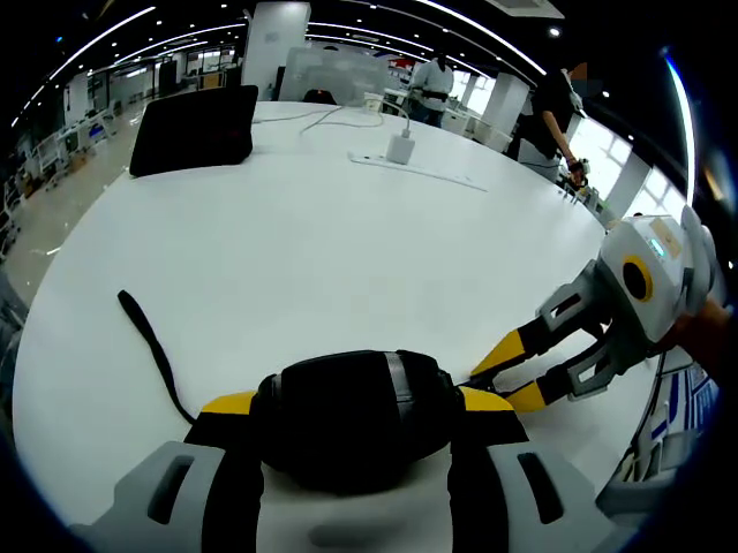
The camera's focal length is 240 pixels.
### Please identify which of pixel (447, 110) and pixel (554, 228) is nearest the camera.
pixel (554, 228)

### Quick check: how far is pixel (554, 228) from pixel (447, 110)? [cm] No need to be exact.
Around 302 cm, point to point.

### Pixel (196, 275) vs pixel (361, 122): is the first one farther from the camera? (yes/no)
no

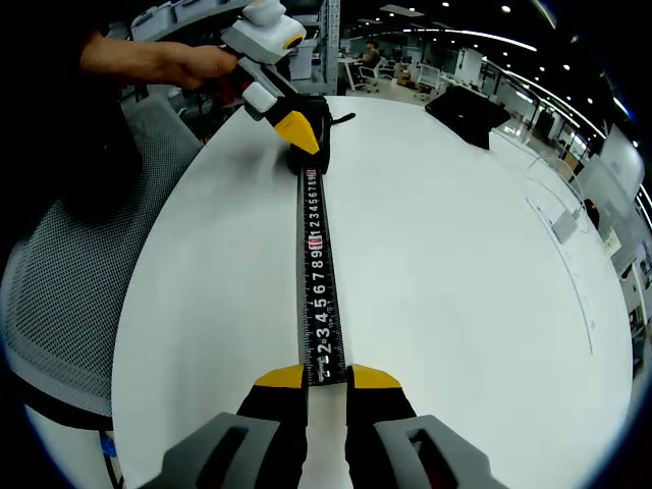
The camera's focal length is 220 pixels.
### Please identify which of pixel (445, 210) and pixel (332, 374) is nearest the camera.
pixel (332, 374)

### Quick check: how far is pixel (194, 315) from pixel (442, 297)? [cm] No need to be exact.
Around 20 cm, point to point.

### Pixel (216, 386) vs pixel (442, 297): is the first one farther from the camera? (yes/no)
no

